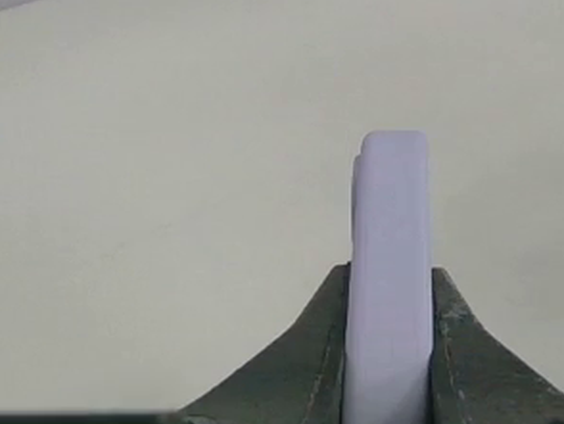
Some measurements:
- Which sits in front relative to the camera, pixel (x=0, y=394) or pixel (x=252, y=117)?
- Pixel (x=0, y=394)
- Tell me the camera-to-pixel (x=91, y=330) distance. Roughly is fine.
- 0.42 m
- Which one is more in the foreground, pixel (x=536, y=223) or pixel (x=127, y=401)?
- Pixel (x=127, y=401)
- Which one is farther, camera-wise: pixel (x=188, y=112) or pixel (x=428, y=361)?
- Pixel (x=188, y=112)
